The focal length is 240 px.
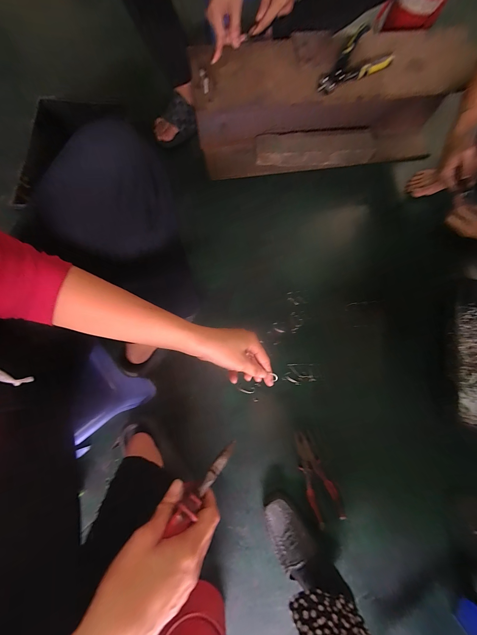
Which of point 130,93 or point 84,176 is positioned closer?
point 84,176

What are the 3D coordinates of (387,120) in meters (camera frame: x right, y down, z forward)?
(0.455, -0.600, 0.741)

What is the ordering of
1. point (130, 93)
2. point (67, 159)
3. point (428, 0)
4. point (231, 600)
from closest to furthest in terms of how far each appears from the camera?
point (67, 159) < point (231, 600) < point (428, 0) < point (130, 93)

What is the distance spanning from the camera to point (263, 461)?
22.17 inches

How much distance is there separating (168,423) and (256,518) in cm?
27.9

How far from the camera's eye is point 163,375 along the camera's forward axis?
1.977 ft

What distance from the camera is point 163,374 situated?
0.60 m

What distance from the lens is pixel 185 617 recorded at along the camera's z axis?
0.42 meters

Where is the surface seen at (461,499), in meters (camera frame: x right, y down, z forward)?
(0.490, 0.400, 0.535)

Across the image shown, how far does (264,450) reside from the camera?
57.0 cm

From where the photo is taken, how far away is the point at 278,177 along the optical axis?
0.75m

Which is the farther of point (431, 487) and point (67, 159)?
point (431, 487)

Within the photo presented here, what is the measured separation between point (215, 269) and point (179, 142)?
44.0cm

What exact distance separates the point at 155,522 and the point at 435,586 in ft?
2.27

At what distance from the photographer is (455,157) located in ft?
1.71

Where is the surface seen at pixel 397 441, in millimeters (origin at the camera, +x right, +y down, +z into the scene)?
(384, 299, 586)

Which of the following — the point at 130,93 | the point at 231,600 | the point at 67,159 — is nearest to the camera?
the point at 67,159

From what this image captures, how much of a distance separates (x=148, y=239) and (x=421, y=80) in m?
0.79

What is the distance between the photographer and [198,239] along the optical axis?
2.177ft

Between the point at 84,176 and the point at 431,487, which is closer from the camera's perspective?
the point at 84,176

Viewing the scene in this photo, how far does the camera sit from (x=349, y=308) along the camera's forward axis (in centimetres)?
65.5

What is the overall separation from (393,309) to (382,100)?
0.51 m

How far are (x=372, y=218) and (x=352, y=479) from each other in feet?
2.41
